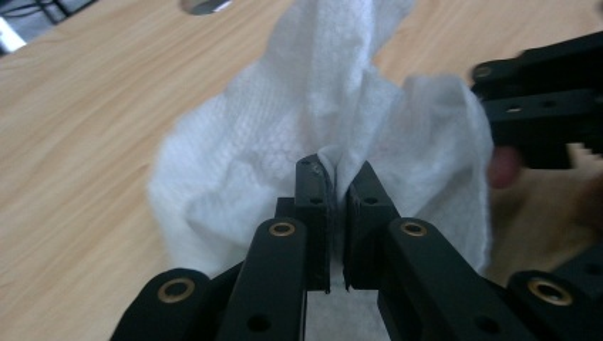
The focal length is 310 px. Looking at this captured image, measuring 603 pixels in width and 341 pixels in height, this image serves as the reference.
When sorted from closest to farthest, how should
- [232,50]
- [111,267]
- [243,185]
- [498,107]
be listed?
[498,107] → [243,185] → [111,267] → [232,50]

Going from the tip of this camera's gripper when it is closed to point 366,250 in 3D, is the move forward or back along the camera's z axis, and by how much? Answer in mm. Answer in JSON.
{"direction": "back", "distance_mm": 36}

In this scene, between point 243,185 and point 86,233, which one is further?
point 86,233

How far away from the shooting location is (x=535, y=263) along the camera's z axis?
5.94 inches

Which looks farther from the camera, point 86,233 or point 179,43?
point 179,43

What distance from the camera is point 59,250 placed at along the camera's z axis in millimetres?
173

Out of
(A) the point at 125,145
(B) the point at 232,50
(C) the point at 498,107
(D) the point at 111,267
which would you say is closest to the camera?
(C) the point at 498,107

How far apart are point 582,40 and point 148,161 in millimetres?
219

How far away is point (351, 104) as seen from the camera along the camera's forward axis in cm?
10.4

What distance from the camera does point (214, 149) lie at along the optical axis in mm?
170

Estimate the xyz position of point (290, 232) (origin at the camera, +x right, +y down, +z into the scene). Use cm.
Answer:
(-0.2, 1.4, 7.0)

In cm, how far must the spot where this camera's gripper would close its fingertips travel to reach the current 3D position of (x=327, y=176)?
1.8

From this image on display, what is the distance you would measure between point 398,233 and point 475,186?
0.049 meters

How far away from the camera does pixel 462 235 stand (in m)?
0.101

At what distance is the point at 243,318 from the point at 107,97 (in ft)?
0.776

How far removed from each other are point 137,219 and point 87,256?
3.2cm

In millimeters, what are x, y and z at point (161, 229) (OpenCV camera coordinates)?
(-77, 32, 170)

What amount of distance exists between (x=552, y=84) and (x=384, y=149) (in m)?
0.057

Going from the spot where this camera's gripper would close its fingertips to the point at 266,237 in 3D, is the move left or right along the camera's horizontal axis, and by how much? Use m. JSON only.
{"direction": "left", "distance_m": 0.017}

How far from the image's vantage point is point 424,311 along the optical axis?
5.3 centimetres

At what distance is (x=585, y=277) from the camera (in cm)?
7.2

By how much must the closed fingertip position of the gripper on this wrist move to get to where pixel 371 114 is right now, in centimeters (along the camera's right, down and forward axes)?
(1.2, -2.5, -1.7)

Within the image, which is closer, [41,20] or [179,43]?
[179,43]

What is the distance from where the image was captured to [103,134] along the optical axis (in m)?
0.211

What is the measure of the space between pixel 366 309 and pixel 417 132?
0.068 meters

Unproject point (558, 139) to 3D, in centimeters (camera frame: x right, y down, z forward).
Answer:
(9.2, -1.1, 11.0)

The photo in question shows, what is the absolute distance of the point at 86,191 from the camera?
0.624 ft
